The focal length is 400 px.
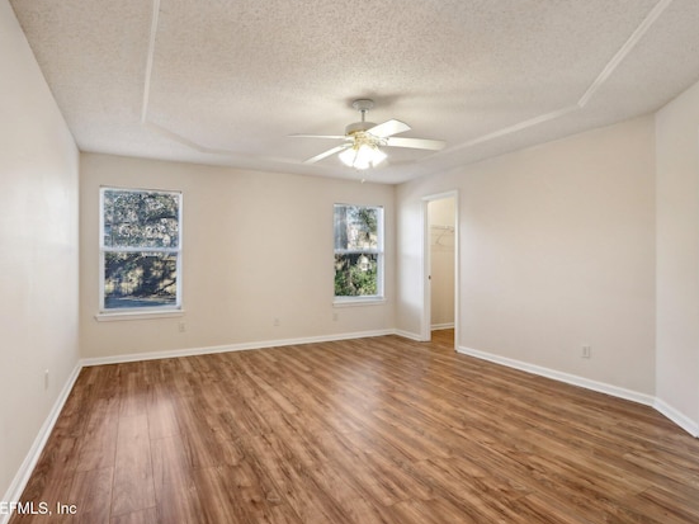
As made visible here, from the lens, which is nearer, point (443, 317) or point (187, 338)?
point (187, 338)

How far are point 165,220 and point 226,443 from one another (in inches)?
133

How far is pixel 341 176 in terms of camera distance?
19.9ft

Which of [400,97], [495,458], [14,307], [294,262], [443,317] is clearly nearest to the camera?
[14,307]

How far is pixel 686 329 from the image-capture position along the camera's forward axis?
3016mm

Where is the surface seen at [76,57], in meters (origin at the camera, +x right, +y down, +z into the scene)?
(-1.74, -1.30, 2.50)

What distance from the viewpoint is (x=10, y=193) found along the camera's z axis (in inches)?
78.6

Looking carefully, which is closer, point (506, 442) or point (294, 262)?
point (506, 442)

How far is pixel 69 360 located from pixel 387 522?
3.50 meters

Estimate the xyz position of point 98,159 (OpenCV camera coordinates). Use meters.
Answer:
(-3.00, -1.22, 4.68)

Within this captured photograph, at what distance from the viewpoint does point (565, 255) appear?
13.6 feet

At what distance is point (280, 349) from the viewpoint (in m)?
5.52

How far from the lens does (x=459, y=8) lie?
6.72 ft

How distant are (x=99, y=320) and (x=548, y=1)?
5179mm

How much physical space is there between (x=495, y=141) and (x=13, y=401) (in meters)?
4.48

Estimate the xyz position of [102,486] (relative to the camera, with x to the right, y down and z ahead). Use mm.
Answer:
(-1360, 1234, 2155)

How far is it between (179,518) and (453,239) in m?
6.39

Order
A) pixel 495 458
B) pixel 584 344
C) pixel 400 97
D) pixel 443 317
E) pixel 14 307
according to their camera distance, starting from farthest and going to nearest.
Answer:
pixel 443 317 > pixel 584 344 > pixel 400 97 > pixel 495 458 > pixel 14 307

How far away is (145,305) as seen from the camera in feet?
16.4

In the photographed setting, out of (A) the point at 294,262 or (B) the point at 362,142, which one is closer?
(B) the point at 362,142

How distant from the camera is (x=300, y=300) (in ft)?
19.5

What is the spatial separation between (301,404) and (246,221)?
2.95 m

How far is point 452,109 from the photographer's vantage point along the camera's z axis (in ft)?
11.3
